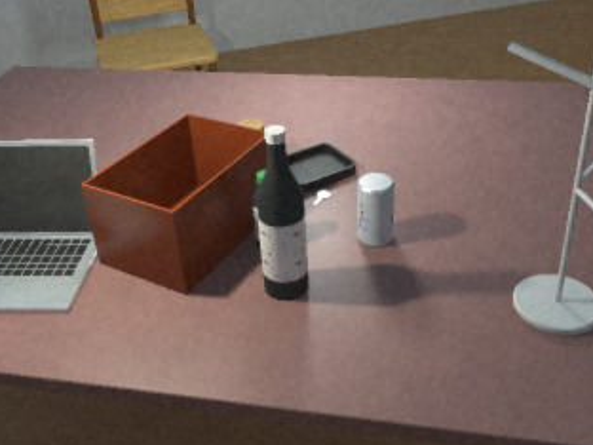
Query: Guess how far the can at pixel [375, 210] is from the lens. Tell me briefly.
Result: Approximately 1.3 m.
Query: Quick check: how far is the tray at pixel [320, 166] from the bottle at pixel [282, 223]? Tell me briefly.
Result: Around 0.5 m, point to point.
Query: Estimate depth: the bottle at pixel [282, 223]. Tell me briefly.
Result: Somewhere near 1.1 m.
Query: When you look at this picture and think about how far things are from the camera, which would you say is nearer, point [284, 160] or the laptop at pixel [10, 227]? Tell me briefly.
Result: I'd say point [284, 160].
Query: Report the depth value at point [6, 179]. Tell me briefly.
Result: About 1.3 m.
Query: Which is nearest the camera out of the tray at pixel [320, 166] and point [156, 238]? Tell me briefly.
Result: Pretty sure it's point [156, 238].
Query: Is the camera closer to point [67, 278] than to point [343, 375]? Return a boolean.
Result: false
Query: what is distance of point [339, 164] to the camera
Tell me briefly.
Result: Somewhere near 1.6 m.
